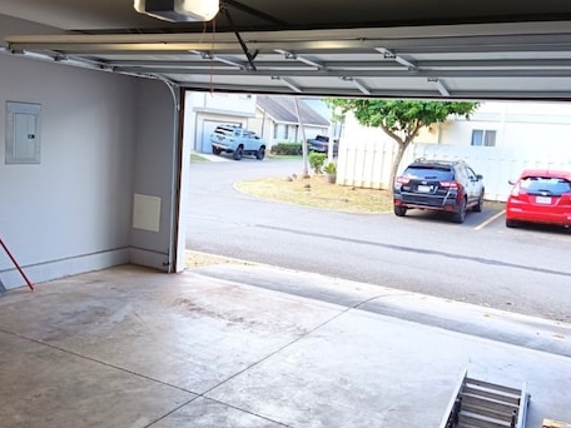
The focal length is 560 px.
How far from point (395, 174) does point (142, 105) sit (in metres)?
8.79

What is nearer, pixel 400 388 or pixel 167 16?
pixel 167 16

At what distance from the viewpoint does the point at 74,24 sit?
5494 mm

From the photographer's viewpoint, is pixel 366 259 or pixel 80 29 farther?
pixel 366 259

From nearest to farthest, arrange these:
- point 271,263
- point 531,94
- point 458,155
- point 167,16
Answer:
point 167,16, point 531,94, point 271,263, point 458,155

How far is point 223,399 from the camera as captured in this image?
364 cm

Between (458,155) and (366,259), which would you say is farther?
(458,155)

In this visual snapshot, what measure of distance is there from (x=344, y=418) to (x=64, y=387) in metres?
1.80

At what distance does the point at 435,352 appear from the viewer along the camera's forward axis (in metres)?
4.69

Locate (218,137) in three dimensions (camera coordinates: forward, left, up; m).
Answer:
(22.33, 2.68, 3.08)

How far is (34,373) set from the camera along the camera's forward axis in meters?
3.80

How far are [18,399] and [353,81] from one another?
371 cm

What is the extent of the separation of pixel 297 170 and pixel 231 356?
16053mm

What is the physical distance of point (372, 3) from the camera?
3.96m

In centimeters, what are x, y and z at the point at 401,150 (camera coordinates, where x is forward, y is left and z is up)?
(1385, -283, 156)

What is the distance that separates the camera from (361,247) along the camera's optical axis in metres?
9.06

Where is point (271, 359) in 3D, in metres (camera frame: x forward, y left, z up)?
(4.33, 0.11, -1.11)

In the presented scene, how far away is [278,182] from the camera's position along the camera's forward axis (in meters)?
16.7

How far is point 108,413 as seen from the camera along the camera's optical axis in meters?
3.36

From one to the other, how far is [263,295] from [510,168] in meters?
10.0

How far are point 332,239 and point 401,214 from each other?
9.64ft

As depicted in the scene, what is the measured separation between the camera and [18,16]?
523 cm

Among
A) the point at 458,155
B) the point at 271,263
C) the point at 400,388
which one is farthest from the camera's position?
the point at 458,155
